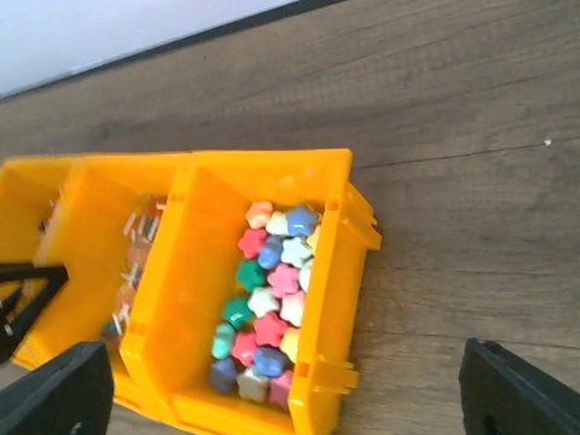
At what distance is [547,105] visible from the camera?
30.5cm

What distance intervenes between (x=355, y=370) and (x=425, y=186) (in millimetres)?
130

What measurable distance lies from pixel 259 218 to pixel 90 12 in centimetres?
34.8

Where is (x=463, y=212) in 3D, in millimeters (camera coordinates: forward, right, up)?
(307, 112, 4)

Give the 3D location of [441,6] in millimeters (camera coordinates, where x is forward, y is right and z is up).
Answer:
(370, 121, 168)

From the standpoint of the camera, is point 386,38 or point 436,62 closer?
point 436,62

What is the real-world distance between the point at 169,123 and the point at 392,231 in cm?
26.5

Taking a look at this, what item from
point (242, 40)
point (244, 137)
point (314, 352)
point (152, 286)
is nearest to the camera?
point (314, 352)

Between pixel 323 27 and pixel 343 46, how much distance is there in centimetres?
3.5

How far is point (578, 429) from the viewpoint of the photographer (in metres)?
0.062

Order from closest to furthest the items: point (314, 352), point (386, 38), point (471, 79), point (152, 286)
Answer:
point (314, 352) → point (152, 286) → point (471, 79) → point (386, 38)

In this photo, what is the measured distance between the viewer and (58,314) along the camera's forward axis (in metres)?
0.367

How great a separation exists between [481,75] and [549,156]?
0.079 metres

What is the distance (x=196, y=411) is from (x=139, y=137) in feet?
0.982

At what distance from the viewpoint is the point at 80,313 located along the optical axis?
0.383m

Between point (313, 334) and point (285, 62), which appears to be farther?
point (285, 62)

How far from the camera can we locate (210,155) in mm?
320

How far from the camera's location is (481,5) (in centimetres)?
35.4

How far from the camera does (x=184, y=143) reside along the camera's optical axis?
453mm

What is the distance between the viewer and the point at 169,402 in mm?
304

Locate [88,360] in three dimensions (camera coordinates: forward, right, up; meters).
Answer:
(0.086, -0.037, -0.026)

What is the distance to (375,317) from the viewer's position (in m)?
0.310
